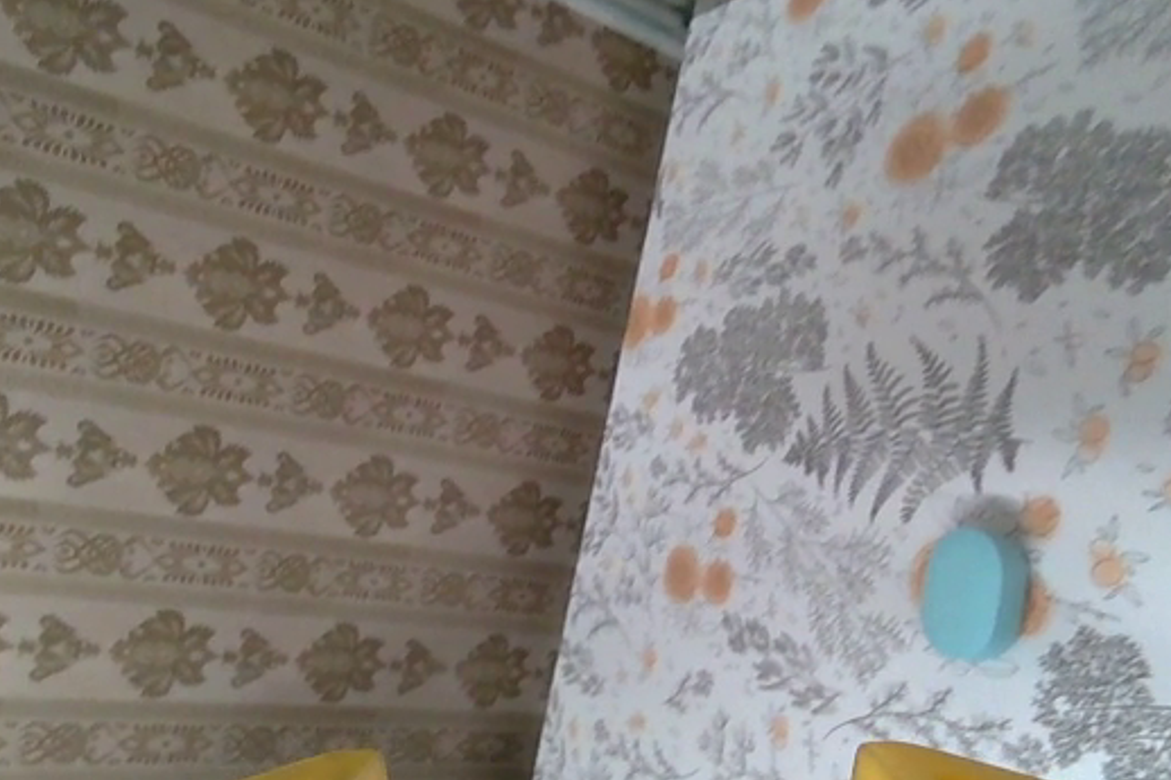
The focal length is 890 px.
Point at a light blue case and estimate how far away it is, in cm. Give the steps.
Position in the image: (977, 573)
Endpoints: (965, 657), (984, 530)
Size in pixels = sqrt((984 - 965)^2 + (657 - 530)^2) = 128 px
True size: about 5.7 cm
Depth = focal length * true size / size in pixels = 890 * 5.7 / 128 = 39.6 cm
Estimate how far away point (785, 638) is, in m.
0.516
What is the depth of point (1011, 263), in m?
0.426
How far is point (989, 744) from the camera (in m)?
0.395
